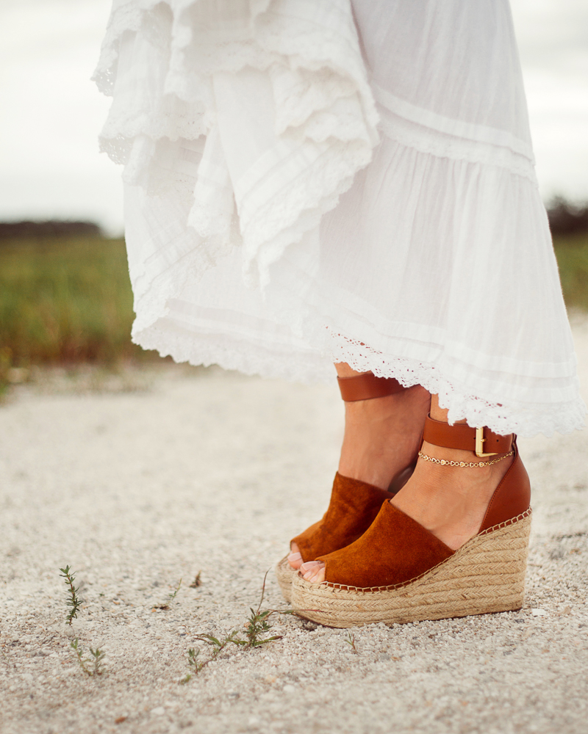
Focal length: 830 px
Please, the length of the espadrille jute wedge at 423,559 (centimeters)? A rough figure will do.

Estimated 23 cm.

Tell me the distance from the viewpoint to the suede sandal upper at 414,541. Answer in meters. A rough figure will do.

Roughly 0.74 m.

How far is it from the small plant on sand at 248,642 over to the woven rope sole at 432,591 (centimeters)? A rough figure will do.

My estimate is 17 cm.

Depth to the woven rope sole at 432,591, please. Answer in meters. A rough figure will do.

The camera is 0.75 m from the woven rope sole at 432,591.

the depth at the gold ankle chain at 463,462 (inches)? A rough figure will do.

About 29 in.

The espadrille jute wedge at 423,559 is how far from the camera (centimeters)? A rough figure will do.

74 cm from the camera.

